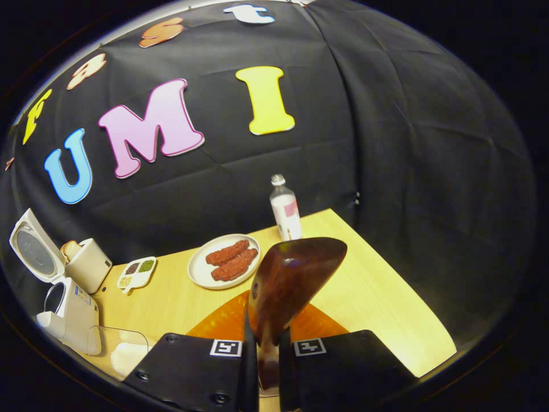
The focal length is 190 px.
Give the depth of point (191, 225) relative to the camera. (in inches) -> The range from the camera to point (191, 225) is 25.4 in.
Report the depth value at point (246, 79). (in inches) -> Point (246, 79) has a depth from the camera of 20.1 in.
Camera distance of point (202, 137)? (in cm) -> From the lens, point (202, 137) is about 54.9 cm away.
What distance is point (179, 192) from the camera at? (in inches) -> Point (179, 192) lies at roughly 23.2 in from the camera.
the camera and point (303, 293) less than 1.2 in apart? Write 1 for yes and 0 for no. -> 0
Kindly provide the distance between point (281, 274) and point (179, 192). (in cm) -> A straight line from point (281, 274) to point (179, 192) would be 63.1 cm long.
